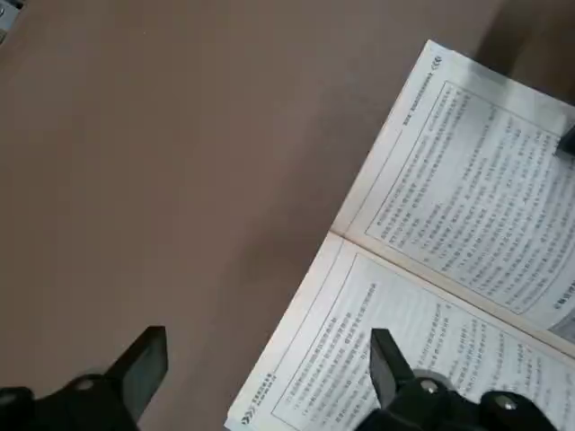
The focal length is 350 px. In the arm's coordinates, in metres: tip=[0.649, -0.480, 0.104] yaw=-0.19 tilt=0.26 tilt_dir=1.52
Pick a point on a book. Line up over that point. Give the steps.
Book: at (446, 251)
Where the gripper would land: (281, 314)
Error right in the picture ≈ 0.111 m
Error up in the picture ≈ 0.040 m
Picture right, in the arm's axes = (cos(yaw), sin(yaw)) = (cos(-0.19), sin(-0.19)) = (0.982, -0.189)
Picture up, in the arm's axes = (-sin(yaw), cos(yaw)) = (0.189, 0.982)
Move = error right × picture right + error up × picture up = 0.111 × (0.982, -0.189) + 0.040 × (0.189, 0.982) = (0.117, 0.018) m
New position = tip + move = (0.649, -0.480) + (0.117, 0.018) = (0.766, -0.462) m
Length of the move = √(0.117² + 0.018²) = 0.118 m
Lined up already (within 0.02 m)? 0.118 ≥ 0.02, so no
